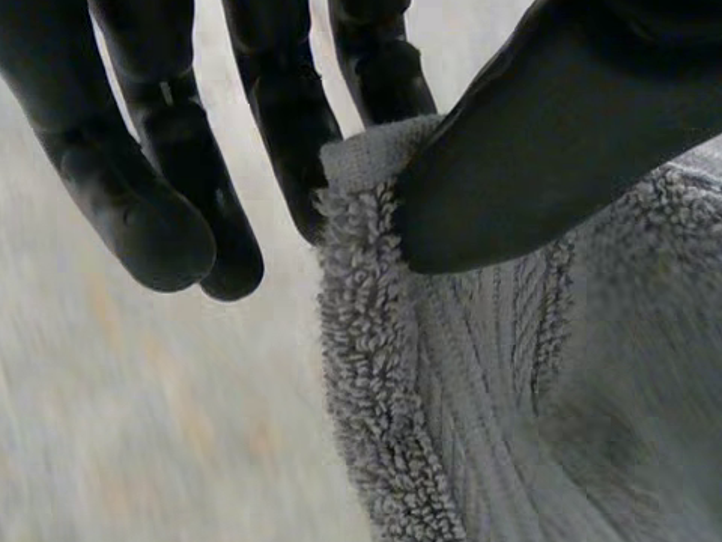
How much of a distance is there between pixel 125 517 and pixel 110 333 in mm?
179

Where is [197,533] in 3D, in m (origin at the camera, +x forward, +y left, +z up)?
(0.536, 0.153, -0.247)

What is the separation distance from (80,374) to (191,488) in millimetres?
161

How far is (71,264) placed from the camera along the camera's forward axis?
61.1cm

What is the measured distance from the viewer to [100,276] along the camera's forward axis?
608 mm

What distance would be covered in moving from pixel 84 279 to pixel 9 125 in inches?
8.20

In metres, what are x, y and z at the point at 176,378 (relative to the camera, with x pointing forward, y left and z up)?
(0.579, 0.184, -0.107)

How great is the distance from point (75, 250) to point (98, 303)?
0.065 m

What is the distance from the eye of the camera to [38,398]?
22.42 inches

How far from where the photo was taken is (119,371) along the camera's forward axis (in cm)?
57.9

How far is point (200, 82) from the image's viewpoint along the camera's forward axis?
0.676 metres

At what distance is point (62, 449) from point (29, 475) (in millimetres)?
38

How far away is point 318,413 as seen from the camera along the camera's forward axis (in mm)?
573

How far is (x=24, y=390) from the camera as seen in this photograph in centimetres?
57.1

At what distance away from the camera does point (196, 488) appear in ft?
1.801

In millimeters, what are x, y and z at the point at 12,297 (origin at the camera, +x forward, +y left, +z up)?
(599, 361, -27)

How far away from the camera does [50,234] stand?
2.038ft

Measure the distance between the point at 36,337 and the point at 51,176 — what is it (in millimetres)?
179
